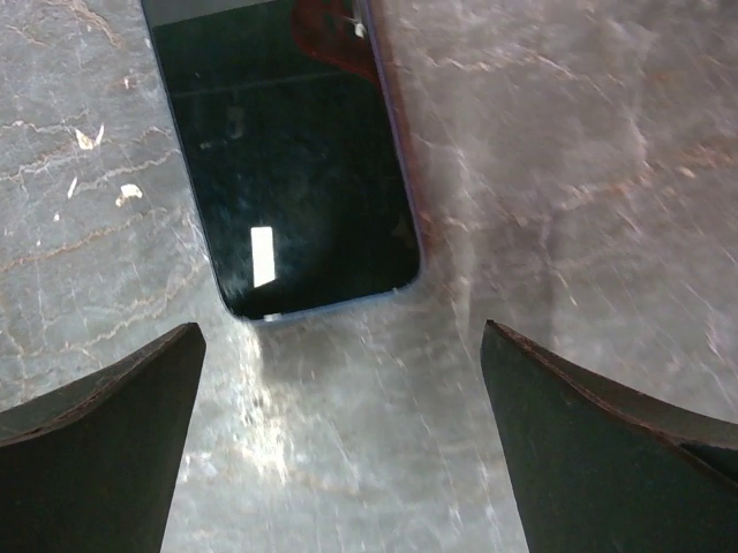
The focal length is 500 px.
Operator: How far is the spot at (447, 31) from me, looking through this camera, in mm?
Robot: ~158 millimeters
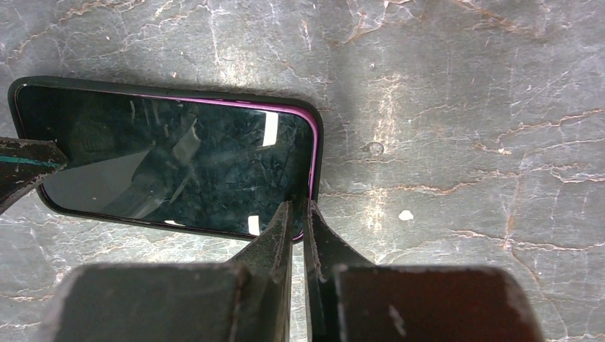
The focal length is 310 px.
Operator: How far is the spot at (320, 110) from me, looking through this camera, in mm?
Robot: ~146 millimeters
